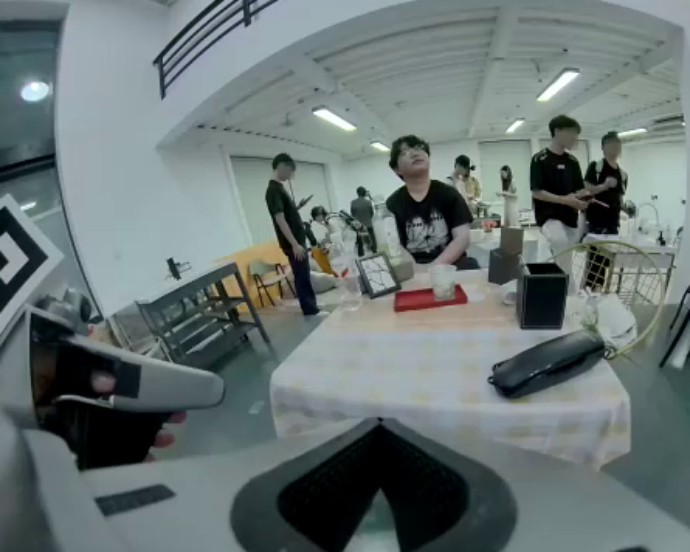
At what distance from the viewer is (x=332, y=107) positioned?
3054 mm

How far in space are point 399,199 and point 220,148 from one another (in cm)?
325.4

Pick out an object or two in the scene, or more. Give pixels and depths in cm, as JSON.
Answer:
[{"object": "cup", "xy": [442, 278], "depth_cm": 53.8}, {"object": "tray", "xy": [424, 301], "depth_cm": 60.3}, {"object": "pouch", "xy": [554, 363], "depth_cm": 21.5}, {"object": "box", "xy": [543, 295], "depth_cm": 33.2}]

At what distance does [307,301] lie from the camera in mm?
2312

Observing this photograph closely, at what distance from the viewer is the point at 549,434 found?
195mm

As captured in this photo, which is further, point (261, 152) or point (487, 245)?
point (261, 152)

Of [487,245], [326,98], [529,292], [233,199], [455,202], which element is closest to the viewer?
[529,292]

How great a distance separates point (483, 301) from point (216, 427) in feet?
5.280

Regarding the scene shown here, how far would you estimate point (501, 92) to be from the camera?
269.4cm

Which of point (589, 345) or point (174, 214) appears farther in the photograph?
point (174, 214)

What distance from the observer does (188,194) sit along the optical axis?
278.3cm

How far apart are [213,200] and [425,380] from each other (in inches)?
142.92

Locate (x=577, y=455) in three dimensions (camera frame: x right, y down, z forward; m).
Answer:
(0.315, 0.248, 0.171)

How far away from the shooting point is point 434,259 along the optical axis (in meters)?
1.163

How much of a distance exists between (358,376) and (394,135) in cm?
547.4

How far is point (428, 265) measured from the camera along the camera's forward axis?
43.42 inches

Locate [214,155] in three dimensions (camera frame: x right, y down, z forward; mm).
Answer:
(-1893, -1720, 3084)

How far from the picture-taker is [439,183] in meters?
1.134
